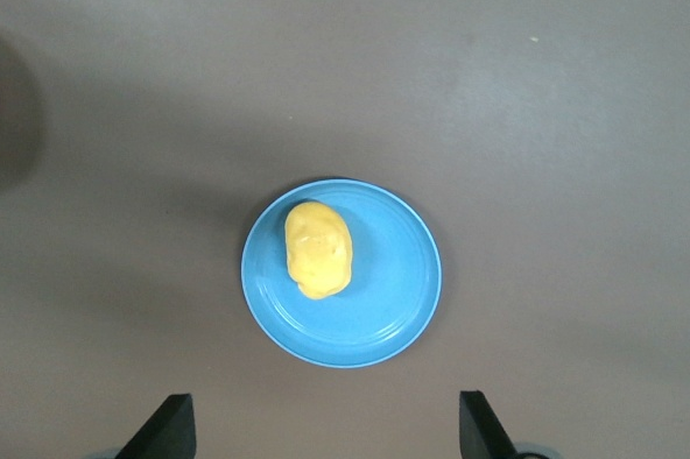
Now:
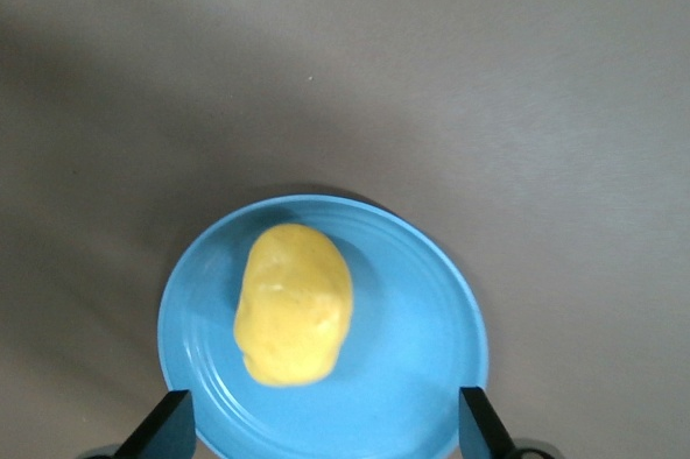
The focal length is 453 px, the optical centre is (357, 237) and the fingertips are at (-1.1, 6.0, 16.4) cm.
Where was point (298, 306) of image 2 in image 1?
[320, 245]
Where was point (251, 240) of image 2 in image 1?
[283, 220]
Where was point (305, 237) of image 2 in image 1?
[314, 207]
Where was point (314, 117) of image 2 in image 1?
[300, 138]
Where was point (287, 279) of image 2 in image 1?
[310, 231]
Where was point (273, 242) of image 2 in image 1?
[297, 214]
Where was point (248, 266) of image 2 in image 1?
[286, 232]
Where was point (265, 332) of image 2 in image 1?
[306, 265]
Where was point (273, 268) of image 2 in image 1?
[301, 228]
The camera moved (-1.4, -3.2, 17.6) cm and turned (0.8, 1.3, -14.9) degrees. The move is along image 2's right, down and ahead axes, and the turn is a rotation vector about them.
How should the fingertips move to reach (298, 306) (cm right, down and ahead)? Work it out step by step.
Same point in image 1: (320, 245)
Lens distortion: small
With the camera's turn undone = (320, 245) rotated by (-0.8, -1.3, 14.9) degrees = (308, 240)
Shift in y = 240 - 306 = -66 px
Pixels from centre = 240 - 237 = 3 px
Depth = (focal length * move down - pixels from centre * move ahead) / shift = (453 * (-3.2) - 3 * 17.6) / (-66) = (-1449.6 - 52.8) / (-66) = -1502.4 / (-66) = 22.8 cm
Right of the camera = (x - centre x) * depth / focal length = (298 - 357) * 22.8 / 453 = -3.0 cm
Down from the camera = (y - centre y) * depth / focal length = (306 - 237) * 22.8 / 453 = 3.5 cm
Offset = (right, down, depth) - fingertips = (-3.0, 3.5, 22.8) - (-1.1, 6.0, 16.4) = (-1.9, -2.5, 6.4) cm
If I closed now, would that point be between the fingertips? no
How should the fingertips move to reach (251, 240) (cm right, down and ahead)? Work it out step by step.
Same point in image 1: (283, 220)
Lens distortion: small
With the camera's turn undone = (283, 220) rotated by (-0.8, -1.3, 14.9) degrees = (279, 206)
Shift in y = 206 - 240 = -34 px
Pixels from centre = 206 - 237 = -31 px
Depth = (focal length * move down - pixels from centre * move ahead) / shift = (453 * (-3.2) - (-31) * 17.6) / (-34) = (-1449.6 - (-545.6)) / (-34) = -904 / (-34) = 26.6 cm
Right of the camera = (x - centre x) * depth / focal length = (251 - 357) * 26.6 / 453 = -6.2 cm
Down from the camera = (y - centre y) * depth / focal length = (240 - 237) * 26.6 / 453 = 0.2 cm
Offset = (right, down, depth) - fingertips = (-6.2, 0.2, 26.6) - (-1.1, 6.0, 16.4) = (-5.1, -5.8, 10.2) cm
If I closed now, would that point be between the fingertips? no
